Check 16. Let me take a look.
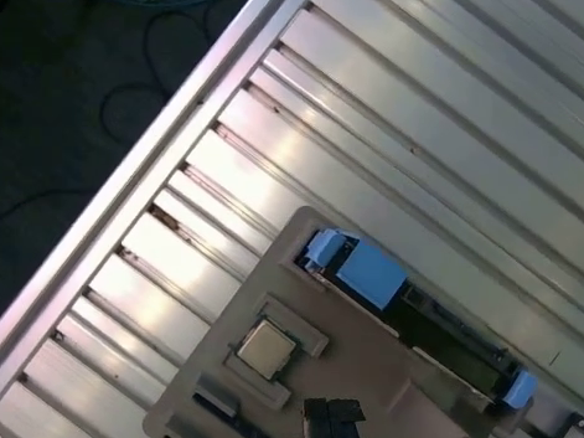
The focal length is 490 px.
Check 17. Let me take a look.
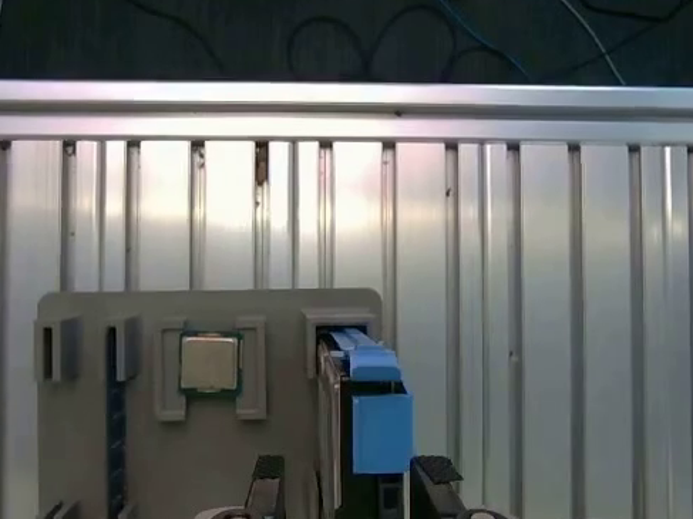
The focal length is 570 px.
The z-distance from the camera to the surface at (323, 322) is 0.308 m.
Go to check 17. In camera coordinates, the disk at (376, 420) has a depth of 0.190 m.
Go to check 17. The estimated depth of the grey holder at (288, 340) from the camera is 0.337 m.
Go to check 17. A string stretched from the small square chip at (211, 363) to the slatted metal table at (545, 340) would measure 0.207 m.
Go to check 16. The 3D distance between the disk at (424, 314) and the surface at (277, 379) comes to 0.170 m.
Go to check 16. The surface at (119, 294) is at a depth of 0.371 m.
